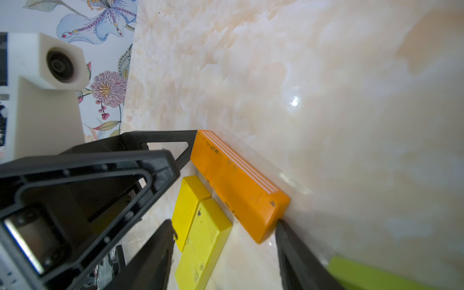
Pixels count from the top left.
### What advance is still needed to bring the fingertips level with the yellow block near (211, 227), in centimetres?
1.8 centimetres.

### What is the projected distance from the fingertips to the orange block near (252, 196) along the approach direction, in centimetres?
0.7 centimetres.

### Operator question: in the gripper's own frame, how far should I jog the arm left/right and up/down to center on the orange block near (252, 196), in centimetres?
1.3 centimetres right, 2.0 centimetres up.

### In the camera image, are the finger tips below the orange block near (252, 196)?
Yes.

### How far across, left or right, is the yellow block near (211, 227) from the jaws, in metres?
0.012 metres left.

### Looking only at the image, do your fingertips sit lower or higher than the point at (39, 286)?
Higher.

